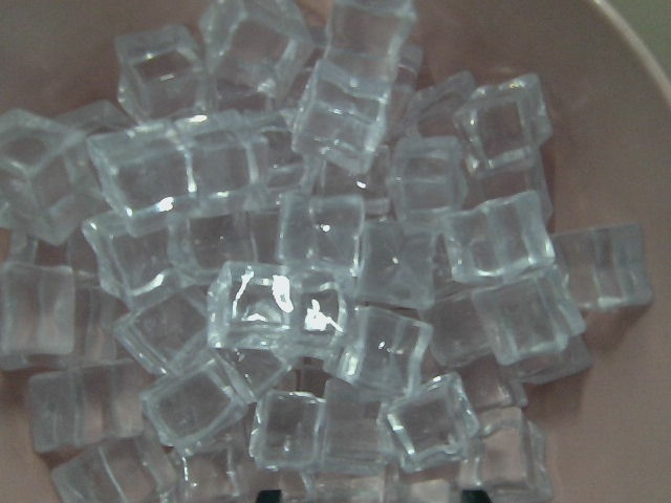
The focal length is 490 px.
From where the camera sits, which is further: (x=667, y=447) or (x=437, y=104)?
(x=437, y=104)

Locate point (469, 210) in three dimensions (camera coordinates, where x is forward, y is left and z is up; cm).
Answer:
(16.3, -4.4, 1.5)

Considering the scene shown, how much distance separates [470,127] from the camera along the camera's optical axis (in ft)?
0.526

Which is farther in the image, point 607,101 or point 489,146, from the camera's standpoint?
point 489,146

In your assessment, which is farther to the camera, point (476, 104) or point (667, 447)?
point (476, 104)

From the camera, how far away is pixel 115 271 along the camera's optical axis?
0.482 ft

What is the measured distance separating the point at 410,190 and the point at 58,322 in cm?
11.5

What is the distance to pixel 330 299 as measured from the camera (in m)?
0.155

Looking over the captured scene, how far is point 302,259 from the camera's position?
0.506 ft

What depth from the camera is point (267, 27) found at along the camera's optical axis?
0.148 metres

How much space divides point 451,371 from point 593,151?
82mm

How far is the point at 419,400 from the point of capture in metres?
0.157

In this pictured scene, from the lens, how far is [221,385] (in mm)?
153

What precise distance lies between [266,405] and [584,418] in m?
0.102

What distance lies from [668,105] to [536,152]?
0.135 ft

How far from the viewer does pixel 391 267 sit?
0.156 m

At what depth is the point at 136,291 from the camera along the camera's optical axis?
149mm

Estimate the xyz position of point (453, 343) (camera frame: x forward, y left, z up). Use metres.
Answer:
(0.160, -0.038, -0.029)

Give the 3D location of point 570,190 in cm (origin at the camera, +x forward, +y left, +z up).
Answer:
(15.9, -7.7, 2.1)

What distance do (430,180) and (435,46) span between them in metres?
0.043

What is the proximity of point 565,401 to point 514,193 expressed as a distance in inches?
2.82
